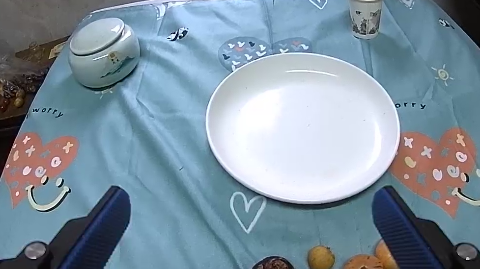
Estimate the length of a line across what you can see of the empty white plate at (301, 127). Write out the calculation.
True span ≈ 25.1 cm
Edges: (206, 117), (400, 139)
Span in the image = √((400 − 206)² + (139 − 117)²) = 195 px
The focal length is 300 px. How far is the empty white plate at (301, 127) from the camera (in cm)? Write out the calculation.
Distance = focal length × true span ÷ span in the image = 300 × 25.1 ÷ 195 = 38.6 cm
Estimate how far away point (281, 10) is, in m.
0.62
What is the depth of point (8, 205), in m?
0.32
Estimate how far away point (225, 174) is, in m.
0.36
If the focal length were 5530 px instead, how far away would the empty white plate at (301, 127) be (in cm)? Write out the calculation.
Distance = focal length × true span ÷ span in the image = 5530 × 25.1 ÷ 195 = 711.8 cm
